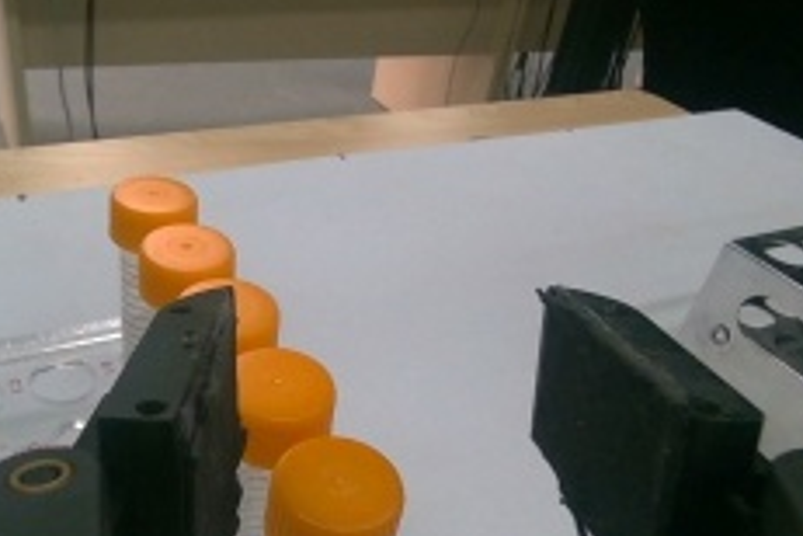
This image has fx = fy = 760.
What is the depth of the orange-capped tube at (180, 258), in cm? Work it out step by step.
True size ~ 2.0 cm
Edges: (141, 275), (228, 238)
Size in the image = sqrt((228 - 141)**2 + (275 - 238)**2) = 95 px
Depth = focal length * true size / size in the image = 760 * 2.0 / 95 = 16.0 cm
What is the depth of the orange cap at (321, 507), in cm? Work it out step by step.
True size ~ 2.0 cm
Edges: (268, 497), (397, 523)
Size in the image = sqrt((397 - 268)**2 + (523 - 497)**2) = 132 px
Depth = focal length * true size / size in the image = 760 * 2.0 / 132 = 11.5 cm
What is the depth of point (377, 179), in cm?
46.9
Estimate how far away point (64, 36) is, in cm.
144.8
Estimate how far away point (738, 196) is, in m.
0.511
